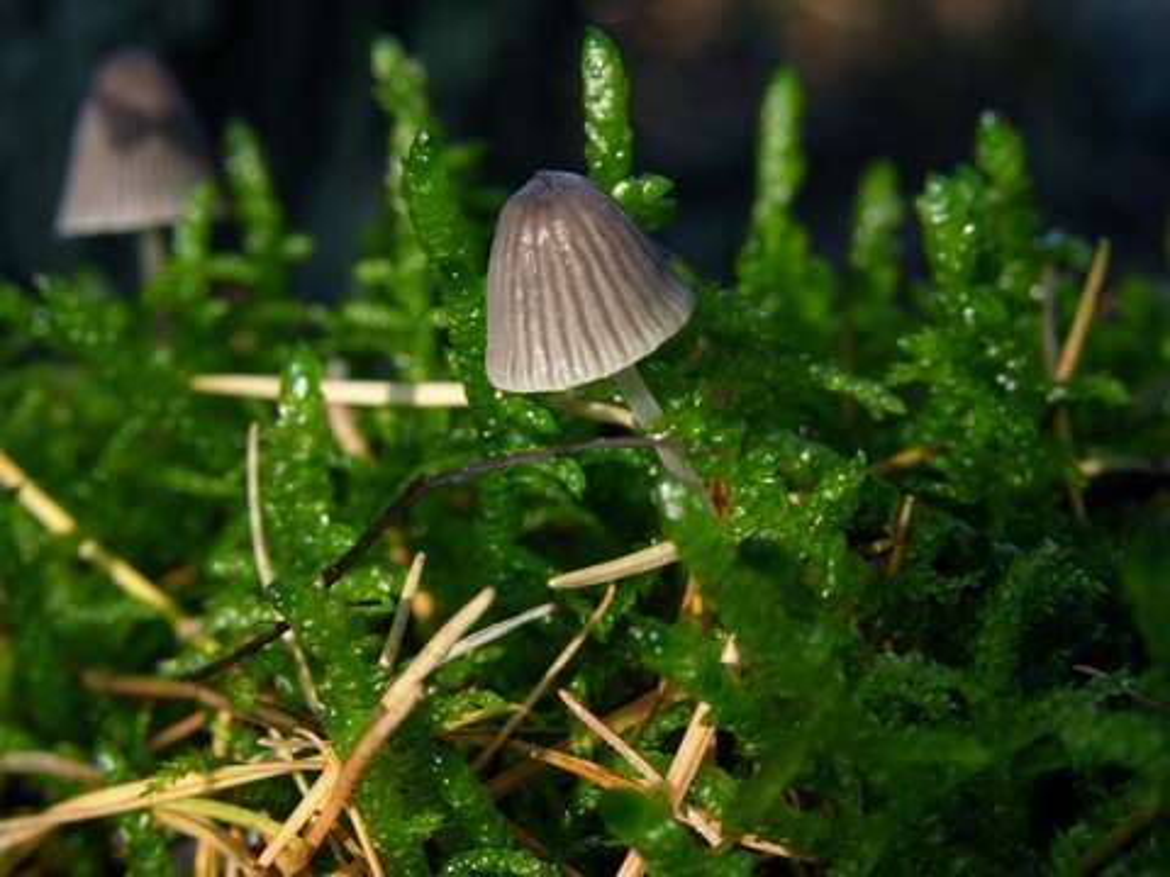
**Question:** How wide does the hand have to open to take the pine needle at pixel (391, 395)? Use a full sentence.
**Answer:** The true width of the pine needle at pixel (391, 395) is 0.2 cm.

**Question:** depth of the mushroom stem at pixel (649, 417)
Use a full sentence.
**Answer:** The distance from the camera to the mushroom stem at pixel (649, 417) is 13.1 cm.

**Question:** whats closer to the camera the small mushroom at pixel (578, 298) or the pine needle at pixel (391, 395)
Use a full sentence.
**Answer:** Comparing how far the small mushroom at pixel (578, 298) and the pine needle at pixel (391, 395) are from the camera, the nearer is the small mushroom.

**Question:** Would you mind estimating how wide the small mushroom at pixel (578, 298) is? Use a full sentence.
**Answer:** Edge to edge, the small mushroom at pixel (578, 298) spans 1.1 cm.

